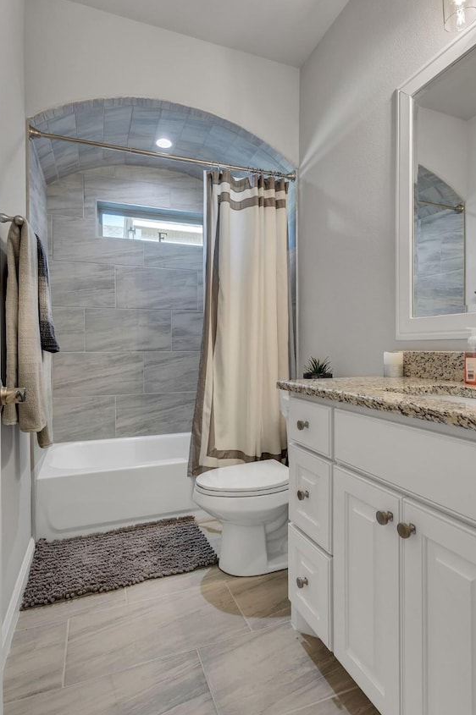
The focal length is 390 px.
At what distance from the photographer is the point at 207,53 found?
7.02 feet

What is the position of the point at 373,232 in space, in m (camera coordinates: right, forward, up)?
(0.60, 1.69, 0.56)

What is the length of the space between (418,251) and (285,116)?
1.43m

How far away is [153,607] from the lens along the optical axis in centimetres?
156

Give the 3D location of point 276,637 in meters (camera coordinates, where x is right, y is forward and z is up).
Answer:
(0.14, 1.39, -0.99)

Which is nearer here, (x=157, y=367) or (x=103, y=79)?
(x=103, y=79)

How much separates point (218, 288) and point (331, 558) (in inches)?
59.6

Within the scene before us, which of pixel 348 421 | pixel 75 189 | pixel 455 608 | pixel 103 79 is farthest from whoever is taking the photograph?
pixel 75 189

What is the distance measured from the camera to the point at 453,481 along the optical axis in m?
0.73

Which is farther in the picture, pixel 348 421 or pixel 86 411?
pixel 86 411

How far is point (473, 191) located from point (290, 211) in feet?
4.29

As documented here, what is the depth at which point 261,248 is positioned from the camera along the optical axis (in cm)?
225

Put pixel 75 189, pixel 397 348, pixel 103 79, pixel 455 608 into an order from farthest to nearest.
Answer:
pixel 75 189 → pixel 103 79 → pixel 397 348 → pixel 455 608

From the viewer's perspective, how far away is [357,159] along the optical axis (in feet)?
5.90

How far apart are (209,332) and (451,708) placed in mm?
1766

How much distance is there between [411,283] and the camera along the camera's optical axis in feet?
4.90

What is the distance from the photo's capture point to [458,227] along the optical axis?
51.6 inches

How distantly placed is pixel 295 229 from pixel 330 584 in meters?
1.91

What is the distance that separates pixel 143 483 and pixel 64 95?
2072mm

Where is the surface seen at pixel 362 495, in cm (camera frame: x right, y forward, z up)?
(31, 97, -35)

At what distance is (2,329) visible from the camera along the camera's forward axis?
1.46m

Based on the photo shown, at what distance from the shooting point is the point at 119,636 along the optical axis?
1.41m

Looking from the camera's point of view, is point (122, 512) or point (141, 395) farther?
point (141, 395)
